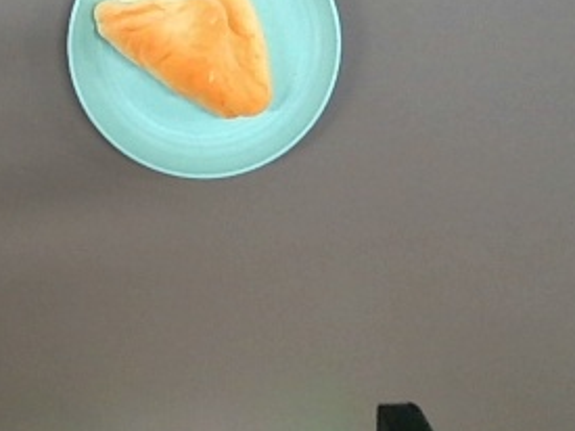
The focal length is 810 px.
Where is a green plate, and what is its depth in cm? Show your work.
Position in the image: (205, 147)
Endpoints: (67, 43), (339, 43)
Span in pixels = 339 - 67 = 272 px
True span ≈ 20.0 cm
Depth = focal length × true span / span in pixels = 810 × 20.0 / 272 = 59.6 cm
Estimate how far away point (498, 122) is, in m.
0.633
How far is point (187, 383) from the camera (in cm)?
69.9
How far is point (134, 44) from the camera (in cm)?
57.3
